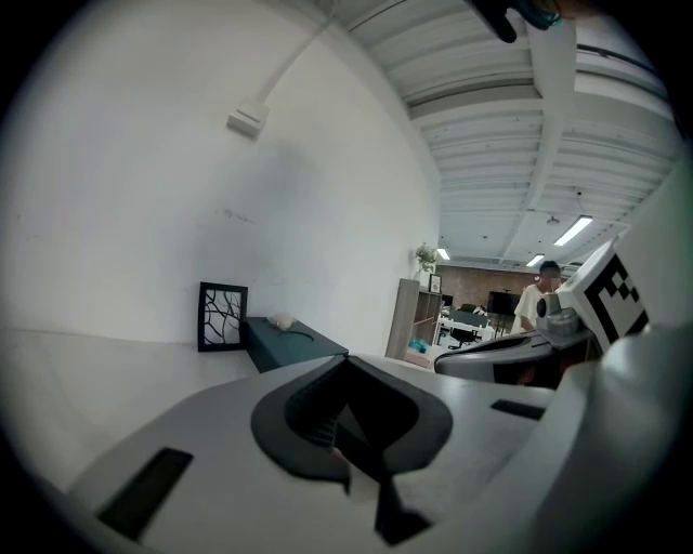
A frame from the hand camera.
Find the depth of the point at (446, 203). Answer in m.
2.281
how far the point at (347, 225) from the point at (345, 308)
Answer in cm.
32.9
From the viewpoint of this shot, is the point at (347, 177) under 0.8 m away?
yes
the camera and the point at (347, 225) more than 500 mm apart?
yes
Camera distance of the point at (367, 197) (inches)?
26.8
